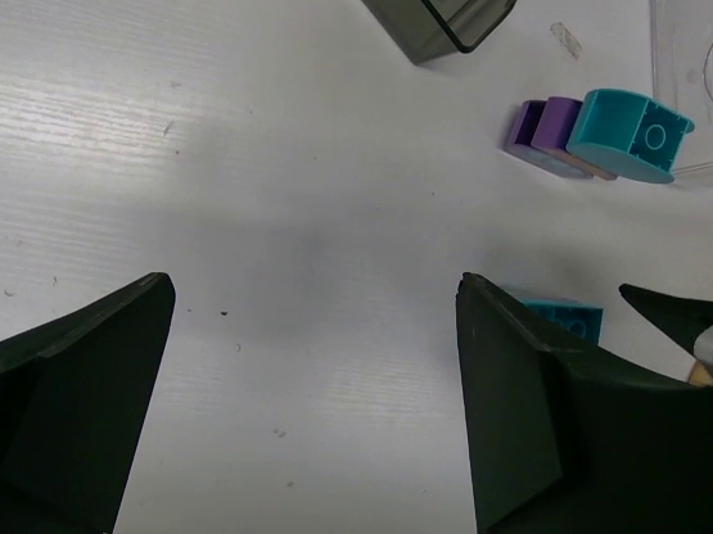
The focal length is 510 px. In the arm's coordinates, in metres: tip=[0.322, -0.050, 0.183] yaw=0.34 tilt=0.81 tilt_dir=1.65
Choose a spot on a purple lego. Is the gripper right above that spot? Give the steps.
Purple lego: at (528, 117)
Where the gripper would land: (239, 228)
Offset right in the picture: about 0.182 m
Offset up in the picture: about 0.070 m
Picture right, in the arm's axes = (cos(yaw), sin(yaw)) = (cos(0.34), sin(0.34)) = (0.943, 0.333)
Picture up, in the arm's axes = (-sin(yaw), cos(yaw)) = (-0.333, 0.943)
Move = offset right * picture right + offset up * picture up = 0.182 * (0.943, 0.333) + 0.070 * (-0.333, 0.943) = (0.148, 0.127) m
New position = tip + move = (0.322, -0.050) + (0.148, 0.127) = (0.470, 0.077) m
Distance to move = sqrt(0.148^2 + 0.127^2) = 0.195 m
Lined up (within 0.02 m)? 0.195 >= 0.02, so no
